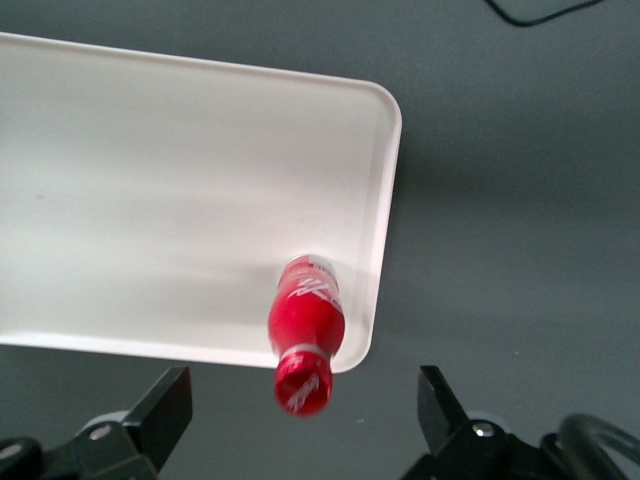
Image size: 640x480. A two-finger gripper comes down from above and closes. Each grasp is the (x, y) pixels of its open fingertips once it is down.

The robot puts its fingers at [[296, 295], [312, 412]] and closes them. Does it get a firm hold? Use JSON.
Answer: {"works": true}

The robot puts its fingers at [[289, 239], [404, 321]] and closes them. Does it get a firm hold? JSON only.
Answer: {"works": false, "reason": "misses"}

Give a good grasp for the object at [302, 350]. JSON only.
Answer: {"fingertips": [[254, 343], [356, 341]]}

